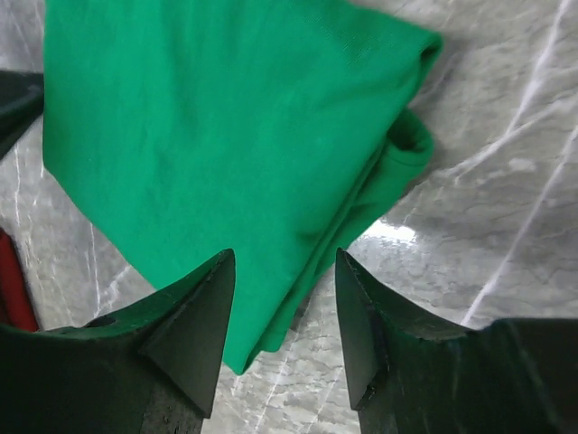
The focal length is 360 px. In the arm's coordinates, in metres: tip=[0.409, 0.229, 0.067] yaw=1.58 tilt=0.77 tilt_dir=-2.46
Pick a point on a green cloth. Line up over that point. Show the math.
Green cloth: pixel (247, 126)
Where the gripper would land: (318, 237)
Gap right in the image: about -0.041 m
Gap up in the image: about 0.051 m
Image right, in the arm's axes = (cos(yaw), sin(yaw)) = (cos(1.58), sin(1.58)) = (-0.009, 1.000)
Image up, in the arm's axes = (-sin(yaw), cos(yaw)) = (-1.000, -0.009)
Move = gap right * image right + gap up * image up = -0.041 * (-0.009, 1.000) + 0.051 * (-1.000, -0.009) = (-0.051, -0.041) m
New position = tip + move = (0.409, 0.229) + (-0.051, -0.041) = (0.358, 0.188) m
Length of the move = sqrt((-0.051)^2 + (-0.041)^2) = 0.065 m
Lined up before moving (within 0.02 m)? 0.065 >= 0.02, so no
